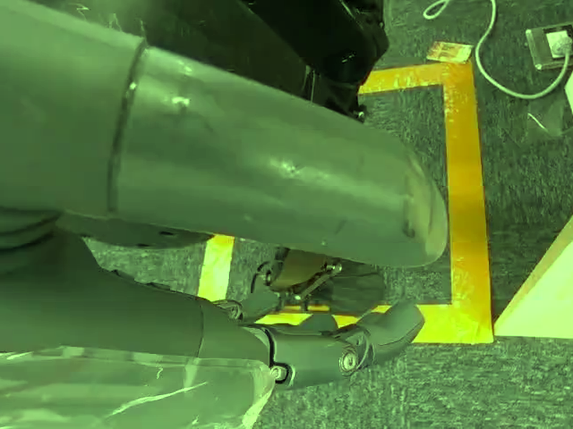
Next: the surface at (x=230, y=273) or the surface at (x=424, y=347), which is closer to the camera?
the surface at (x=424, y=347)
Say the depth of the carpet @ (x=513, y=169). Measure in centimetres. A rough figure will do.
71 centimeters
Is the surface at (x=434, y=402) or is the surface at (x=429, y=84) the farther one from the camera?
the surface at (x=429, y=84)
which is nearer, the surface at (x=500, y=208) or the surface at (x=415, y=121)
the surface at (x=500, y=208)
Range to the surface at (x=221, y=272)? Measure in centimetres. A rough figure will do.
83 centimeters
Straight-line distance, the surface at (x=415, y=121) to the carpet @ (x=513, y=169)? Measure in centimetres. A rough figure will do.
23 centimeters
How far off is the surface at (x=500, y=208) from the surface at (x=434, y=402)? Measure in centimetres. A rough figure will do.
37 centimeters
